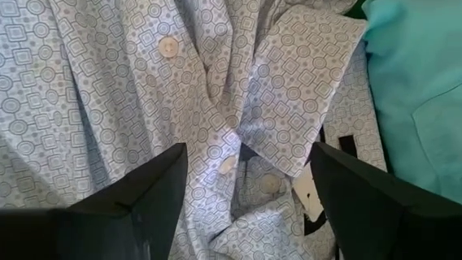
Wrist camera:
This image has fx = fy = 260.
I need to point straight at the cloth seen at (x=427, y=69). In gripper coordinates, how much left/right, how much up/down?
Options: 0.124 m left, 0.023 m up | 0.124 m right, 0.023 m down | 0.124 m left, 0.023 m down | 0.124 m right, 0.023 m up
0.124 m right, 0.023 m up
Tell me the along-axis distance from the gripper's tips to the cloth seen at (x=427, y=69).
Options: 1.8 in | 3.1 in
3.1 in
